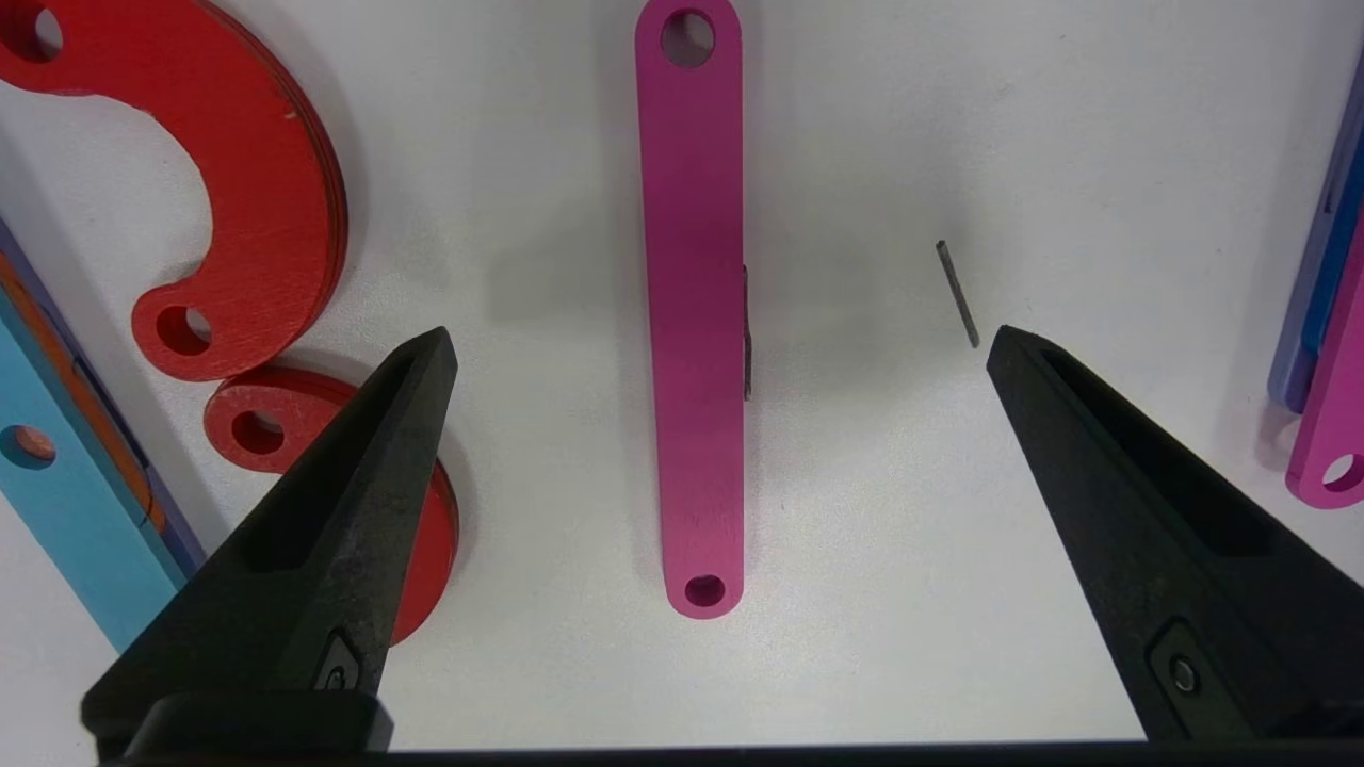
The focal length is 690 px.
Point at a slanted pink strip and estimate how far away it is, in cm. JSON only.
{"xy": [693, 310], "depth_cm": 12.7}
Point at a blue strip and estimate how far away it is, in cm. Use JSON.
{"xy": [53, 480], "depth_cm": 13.1}
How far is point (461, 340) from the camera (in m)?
0.137
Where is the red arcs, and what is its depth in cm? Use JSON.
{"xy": [268, 181], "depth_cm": 11.6}
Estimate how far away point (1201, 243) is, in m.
0.137
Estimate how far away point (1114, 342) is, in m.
0.145
